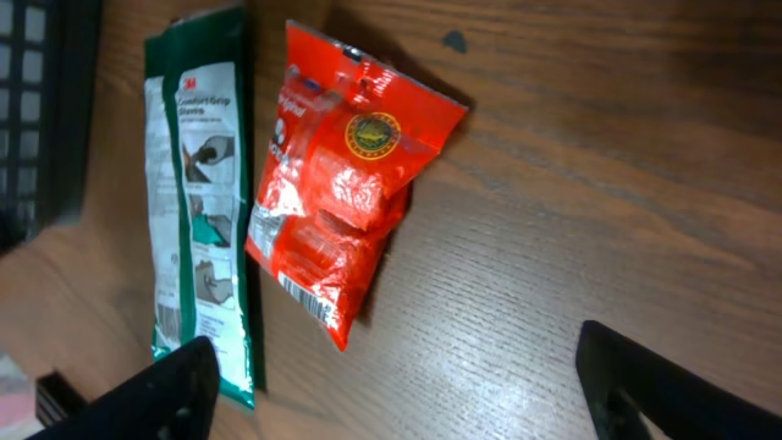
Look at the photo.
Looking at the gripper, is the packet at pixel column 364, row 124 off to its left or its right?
That's left.
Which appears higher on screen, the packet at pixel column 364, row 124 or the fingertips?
The packet at pixel column 364, row 124 is higher in the picture.
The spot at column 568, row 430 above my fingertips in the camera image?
No.
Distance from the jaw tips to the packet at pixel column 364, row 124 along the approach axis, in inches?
5.5 in in the pointing direction.
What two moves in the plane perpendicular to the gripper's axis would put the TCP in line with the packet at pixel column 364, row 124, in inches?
The gripper should go 0.5 in to the left and 1.2 in up.
